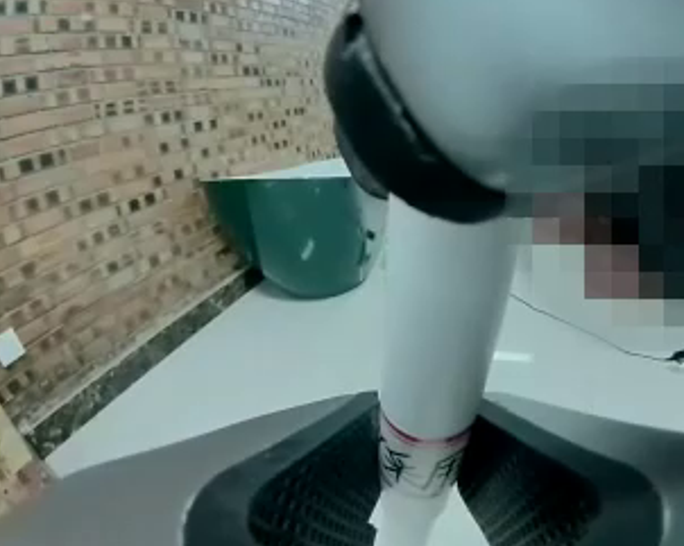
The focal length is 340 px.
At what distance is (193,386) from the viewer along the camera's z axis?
49.37 inches

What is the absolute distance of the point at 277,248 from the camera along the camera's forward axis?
1422mm

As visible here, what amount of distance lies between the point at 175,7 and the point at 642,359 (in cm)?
223.9

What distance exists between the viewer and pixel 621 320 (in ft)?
3.57

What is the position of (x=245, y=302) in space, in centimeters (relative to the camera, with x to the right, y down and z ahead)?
(-47.6, 15.0, 172.9)

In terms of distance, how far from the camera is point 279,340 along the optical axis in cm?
143.8

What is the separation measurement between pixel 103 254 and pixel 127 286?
158 millimetres

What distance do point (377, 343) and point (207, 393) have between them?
0.64 metres

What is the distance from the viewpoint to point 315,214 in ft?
4.38

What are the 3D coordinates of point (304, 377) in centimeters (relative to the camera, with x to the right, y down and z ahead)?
(-13.6, 36.9, 123.3)

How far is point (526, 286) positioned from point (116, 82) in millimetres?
1861

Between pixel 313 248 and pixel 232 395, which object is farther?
pixel 313 248

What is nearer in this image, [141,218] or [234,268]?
[141,218]

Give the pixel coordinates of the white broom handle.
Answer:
(438, 322)

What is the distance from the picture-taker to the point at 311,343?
4.567 ft

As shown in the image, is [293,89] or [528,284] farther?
[293,89]

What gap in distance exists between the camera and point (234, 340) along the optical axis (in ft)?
4.81

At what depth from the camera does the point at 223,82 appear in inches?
57.18
